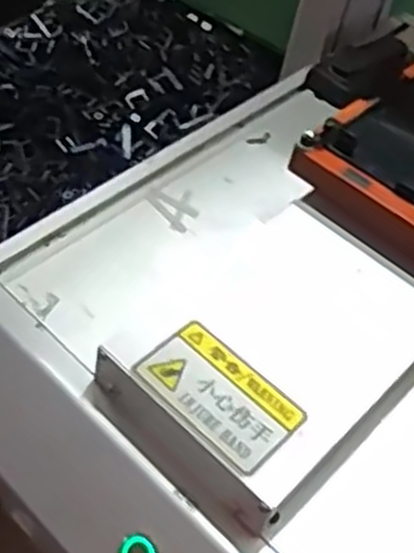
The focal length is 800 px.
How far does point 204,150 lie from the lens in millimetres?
608

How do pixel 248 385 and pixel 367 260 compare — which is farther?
pixel 367 260

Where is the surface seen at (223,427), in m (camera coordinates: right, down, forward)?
(0.007, 0.074, 0.416)

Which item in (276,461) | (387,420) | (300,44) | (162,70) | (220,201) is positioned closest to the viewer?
(276,461)

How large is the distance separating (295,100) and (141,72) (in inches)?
8.26

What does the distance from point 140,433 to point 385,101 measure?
0.294 metres

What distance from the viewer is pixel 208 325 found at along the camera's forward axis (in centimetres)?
48.0

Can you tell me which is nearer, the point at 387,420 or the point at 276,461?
the point at 276,461

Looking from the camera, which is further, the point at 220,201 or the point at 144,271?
the point at 220,201

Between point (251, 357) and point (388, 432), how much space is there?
85mm

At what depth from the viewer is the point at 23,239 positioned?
0.518m

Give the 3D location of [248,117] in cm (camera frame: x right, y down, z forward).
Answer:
(3.4, -12.8, 64.3)

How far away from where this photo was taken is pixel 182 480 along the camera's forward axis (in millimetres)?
424

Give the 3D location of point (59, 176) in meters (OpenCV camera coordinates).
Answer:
(-0.134, -0.090, 0.715)

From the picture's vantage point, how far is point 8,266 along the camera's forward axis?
0.503 metres

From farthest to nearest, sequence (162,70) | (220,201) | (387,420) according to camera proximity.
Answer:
(162,70), (220,201), (387,420)

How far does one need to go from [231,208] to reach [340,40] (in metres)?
0.239

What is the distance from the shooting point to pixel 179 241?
1.771 feet

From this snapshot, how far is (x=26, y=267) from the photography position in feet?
1.651

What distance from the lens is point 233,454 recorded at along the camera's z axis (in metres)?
0.410

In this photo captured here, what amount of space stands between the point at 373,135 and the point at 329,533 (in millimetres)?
252

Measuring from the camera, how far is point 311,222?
1.740 feet

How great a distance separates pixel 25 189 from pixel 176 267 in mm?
239
